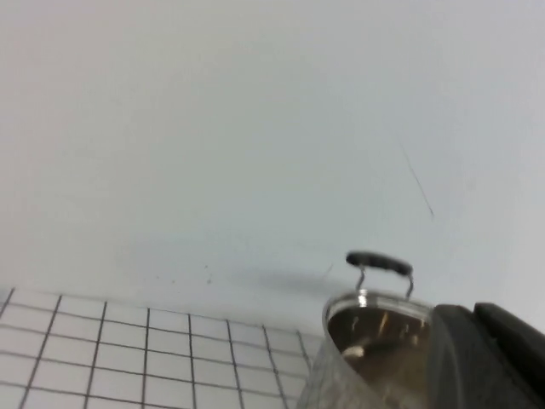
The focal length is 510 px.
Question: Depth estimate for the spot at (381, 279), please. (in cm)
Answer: 68.5

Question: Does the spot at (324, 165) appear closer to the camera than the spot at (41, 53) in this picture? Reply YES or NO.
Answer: NO

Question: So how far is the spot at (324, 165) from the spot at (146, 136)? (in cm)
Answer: 20.2

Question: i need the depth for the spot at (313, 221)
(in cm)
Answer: 62.2

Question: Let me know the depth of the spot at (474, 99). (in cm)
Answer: 59.9

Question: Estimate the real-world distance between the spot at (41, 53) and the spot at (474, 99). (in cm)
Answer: 46.6

